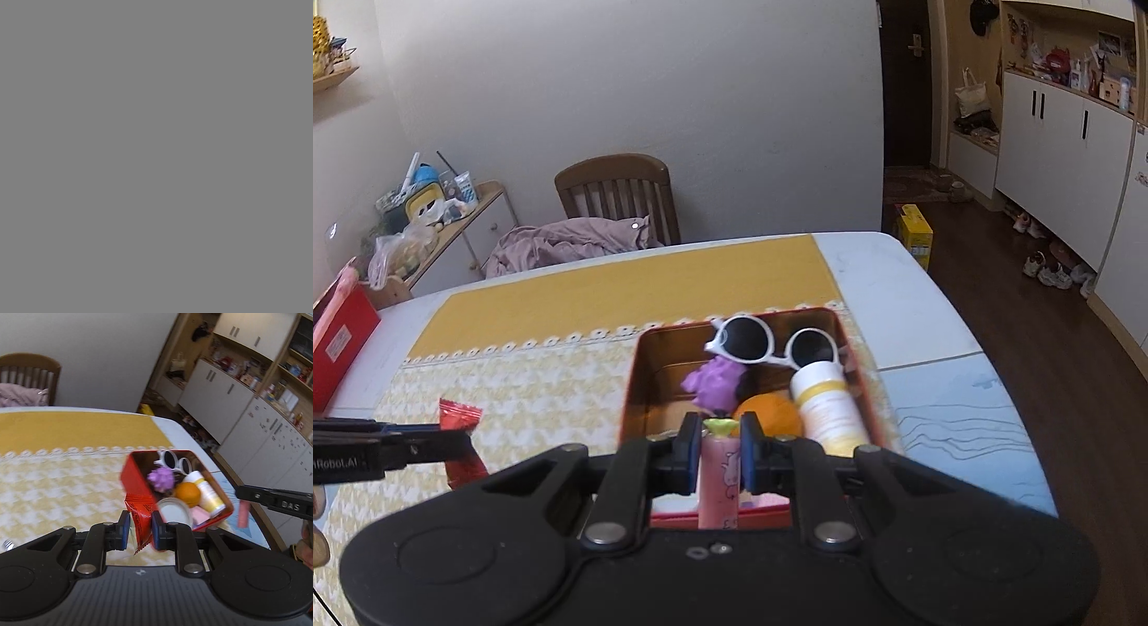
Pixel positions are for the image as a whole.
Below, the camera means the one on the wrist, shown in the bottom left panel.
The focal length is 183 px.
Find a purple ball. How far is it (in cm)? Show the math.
Pixel: (161, 478)
Edges: (157, 468), (167, 491)
Span in the image = √((167 - 157)² + (491 - 468)²) = 25 px
True span ≈ 5.1 cm
Depth = focal length × true span / span in the image = 183 × 5.1 / 25 = 37.3 cm
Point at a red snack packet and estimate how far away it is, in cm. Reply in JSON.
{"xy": [140, 516], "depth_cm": 13.3}
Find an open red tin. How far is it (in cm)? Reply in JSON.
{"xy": [134, 477], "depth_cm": 32.3}
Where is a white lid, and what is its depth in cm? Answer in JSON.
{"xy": [174, 511], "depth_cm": 31.3}
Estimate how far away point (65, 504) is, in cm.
29.2
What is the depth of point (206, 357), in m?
2.135
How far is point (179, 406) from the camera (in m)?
2.714
